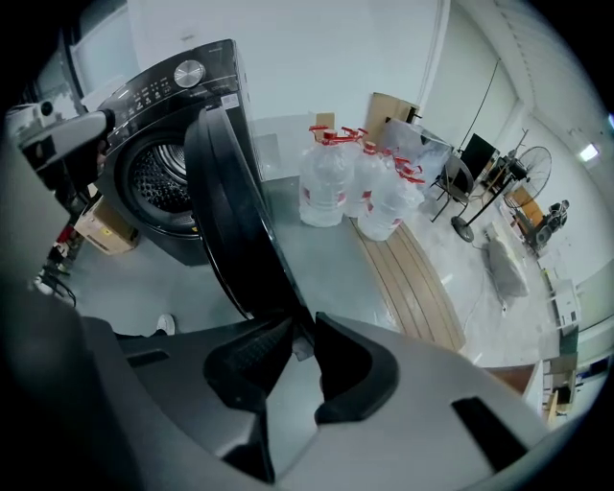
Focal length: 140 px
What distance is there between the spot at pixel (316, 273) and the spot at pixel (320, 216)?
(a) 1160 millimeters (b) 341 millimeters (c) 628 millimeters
(b) 341 millimeters
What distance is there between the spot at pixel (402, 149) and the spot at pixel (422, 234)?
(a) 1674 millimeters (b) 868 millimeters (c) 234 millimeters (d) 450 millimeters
(b) 868 millimeters
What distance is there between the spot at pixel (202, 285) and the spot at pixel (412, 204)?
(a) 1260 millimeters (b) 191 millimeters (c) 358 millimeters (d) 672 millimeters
(a) 1260 millimeters
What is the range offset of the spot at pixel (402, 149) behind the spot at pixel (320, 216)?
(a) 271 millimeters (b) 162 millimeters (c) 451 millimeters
(b) 162 millimeters
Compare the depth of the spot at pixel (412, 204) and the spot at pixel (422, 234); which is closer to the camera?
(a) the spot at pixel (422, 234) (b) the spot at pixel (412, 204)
(b) the spot at pixel (412, 204)
